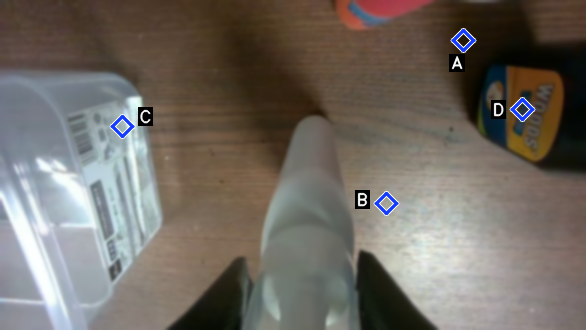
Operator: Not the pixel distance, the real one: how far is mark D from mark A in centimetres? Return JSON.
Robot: {"value_cm": 5.4}
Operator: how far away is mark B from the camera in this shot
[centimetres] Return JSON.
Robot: {"value_cm": 19.7}
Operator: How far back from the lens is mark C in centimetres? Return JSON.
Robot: {"value_cm": 16.1}
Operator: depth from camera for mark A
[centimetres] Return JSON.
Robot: {"value_cm": 15.7}
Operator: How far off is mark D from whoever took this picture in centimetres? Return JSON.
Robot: {"value_cm": 12.4}
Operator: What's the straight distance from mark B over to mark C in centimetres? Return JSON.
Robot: {"value_cm": 16.6}
